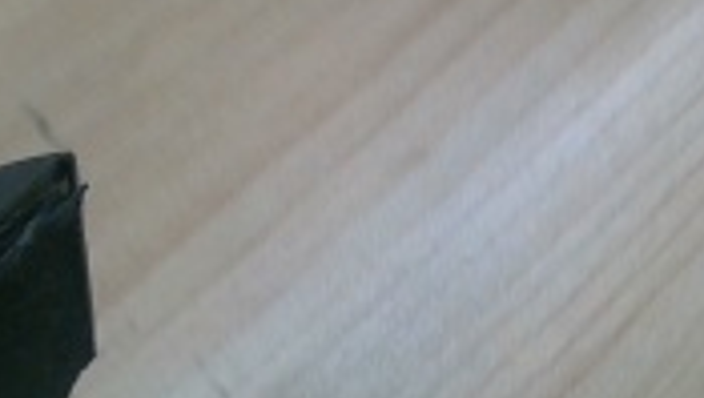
the depth at the surface at (x=569, y=323)?
(A) 49.1cm
(B) 17.0cm
(C) 83.5cm
(D) 28.9cm
Answer:
(B) 17.0cm
Which one's further back, the surface at (x=34, y=46) or the surface at (x=360, y=355)?
(A) the surface at (x=360, y=355)
(B) the surface at (x=34, y=46)
Answer:
(B) the surface at (x=34, y=46)
What distance is there between the surface at (x=569, y=323) and the surface at (x=420, y=295)?
(A) 2.9cm
(B) 4.7cm
Answer:
(A) 2.9cm
How much is the distance from the surface at (x=360, y=355) to the surface at (x=34, y=46)?
(A) 6.8cm
(B) 10.2cm
Answer:
(B) 10.2cm
Could you tell me how far apart the surface at (x=372, y=66) and the surface at (x=364, y=283) really are?
(A) 9.9cm
(B) 4.9cm
(C) 1.2cm
(D) 2.4cm
Answer:
(B) 4.9cm
How far back from the lens is the surface at (x=372, y=66)?
(A) 4.0cm
(B) 8.7cm
(C) 19.1cm
(D) 1.8cm
Answer:
(C) 19.1cm
What's the distance from my viewpoint to the surface at (x=364, y=283)?
(A) 54.4cm
(B) 17.5cm
(C) 96.0cm
(D) 30.8cm
Answer:
(B) 17.5cm
Say the depth of the surface at (x=472, y=239).
(A) 32.8cm
(B) 61.1cm
(C) 9.5cm
(D) 17.6cm
Answer:
(D) 17.6cm
